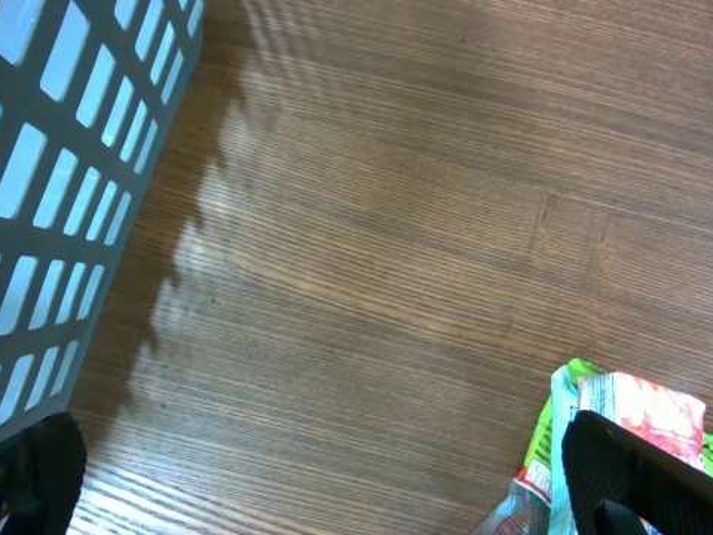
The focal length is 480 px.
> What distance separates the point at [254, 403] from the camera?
Roughly 0.266 m.
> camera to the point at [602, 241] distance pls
Roughly 0.289 m.
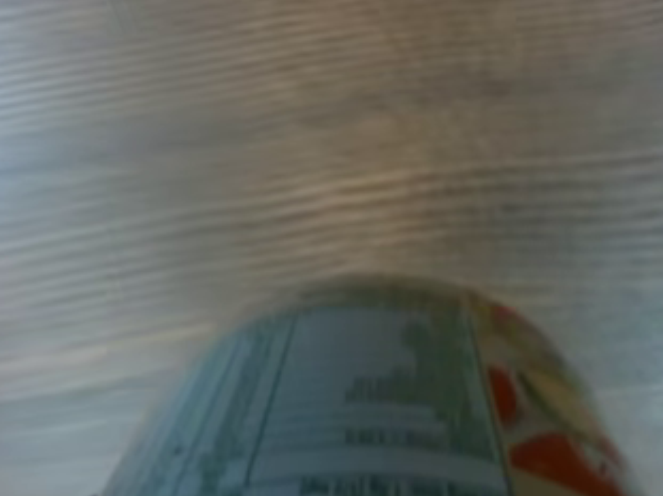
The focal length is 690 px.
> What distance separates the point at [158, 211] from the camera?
Roughly 0.160 m.
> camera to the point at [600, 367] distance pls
Roughly 0.171 m.
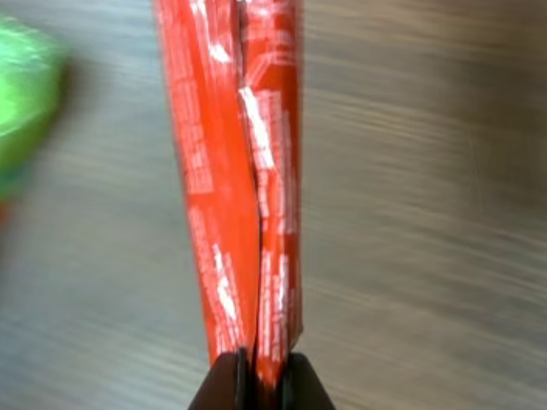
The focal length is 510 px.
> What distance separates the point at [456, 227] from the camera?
Roughly 0.165 m.
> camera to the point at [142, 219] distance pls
Roughly 0.199 m.
